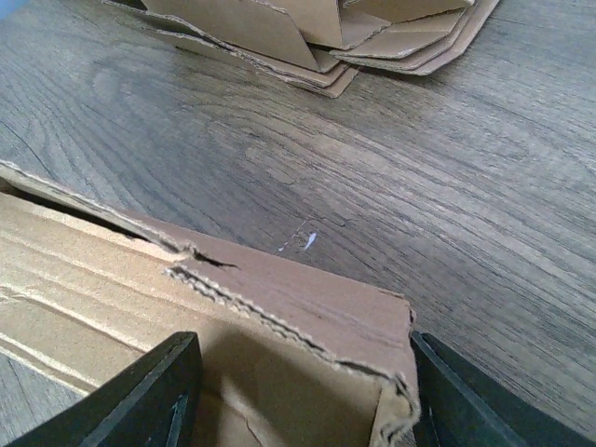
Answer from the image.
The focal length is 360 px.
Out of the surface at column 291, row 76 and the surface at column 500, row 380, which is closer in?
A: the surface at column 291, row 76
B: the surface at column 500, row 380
B
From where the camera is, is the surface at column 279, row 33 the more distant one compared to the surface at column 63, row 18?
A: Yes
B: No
B
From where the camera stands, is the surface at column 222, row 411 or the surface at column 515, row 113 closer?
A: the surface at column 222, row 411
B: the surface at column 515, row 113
A
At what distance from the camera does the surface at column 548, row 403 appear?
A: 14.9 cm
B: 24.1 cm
A
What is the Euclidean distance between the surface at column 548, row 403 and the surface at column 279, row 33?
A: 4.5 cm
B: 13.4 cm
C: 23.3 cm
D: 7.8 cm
C
